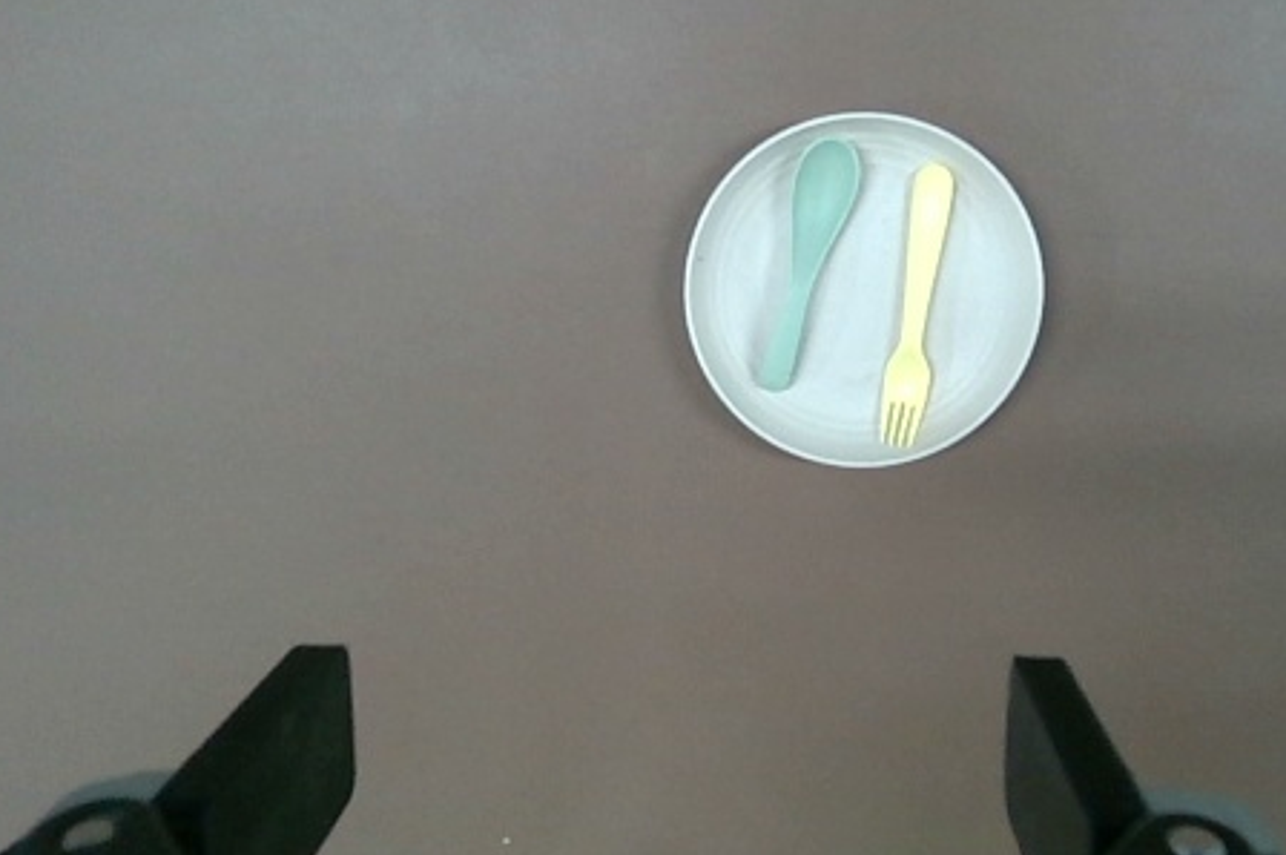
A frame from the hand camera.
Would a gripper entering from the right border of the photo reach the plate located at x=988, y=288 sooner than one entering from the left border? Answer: yes
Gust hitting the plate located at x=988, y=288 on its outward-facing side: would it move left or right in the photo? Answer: left
